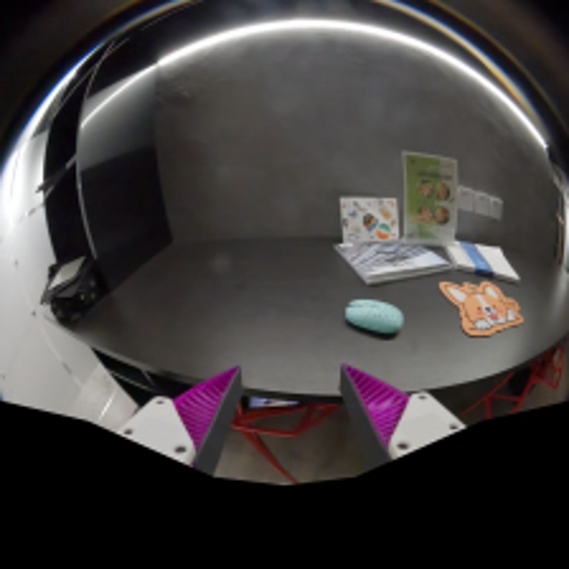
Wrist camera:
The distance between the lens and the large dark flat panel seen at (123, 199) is 575 mm.
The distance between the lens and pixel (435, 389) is 234 mm.
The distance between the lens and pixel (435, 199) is 559 mm.
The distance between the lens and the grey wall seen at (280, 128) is 607 mm.
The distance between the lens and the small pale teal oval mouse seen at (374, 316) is 342 mm.
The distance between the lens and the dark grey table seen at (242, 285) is 526 mm.
